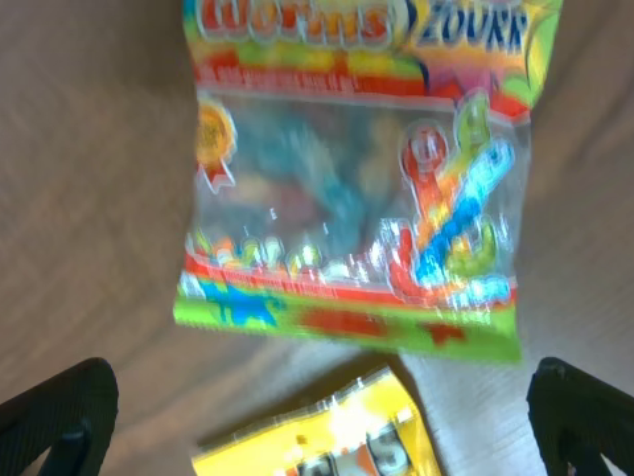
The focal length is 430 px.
Please say distance from gripper finger tip until the yellow packet. No need to be exact. Tell me briefly.
Answer: roughly 107 mm
